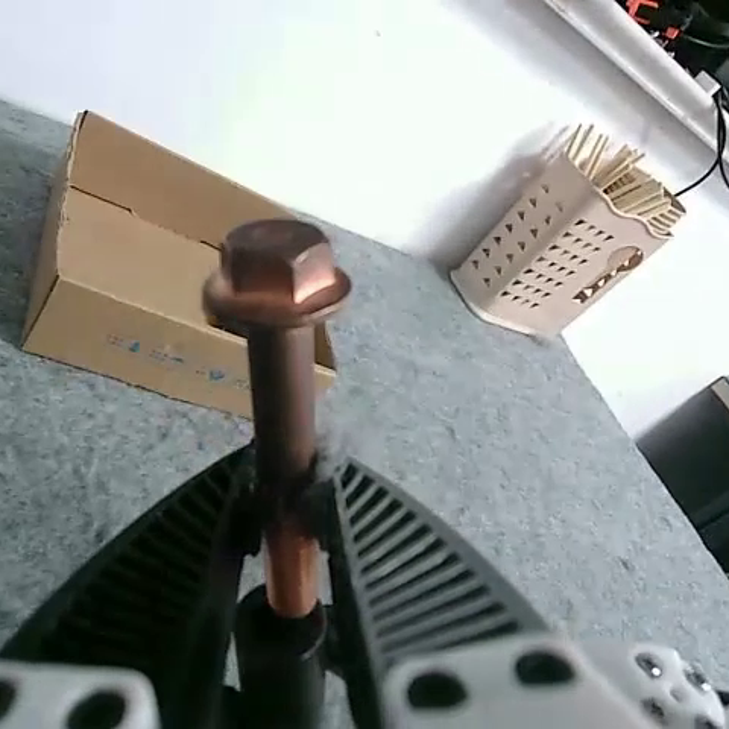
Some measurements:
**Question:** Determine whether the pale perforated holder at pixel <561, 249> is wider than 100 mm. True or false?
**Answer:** True

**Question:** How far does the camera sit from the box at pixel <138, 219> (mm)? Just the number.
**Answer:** 447

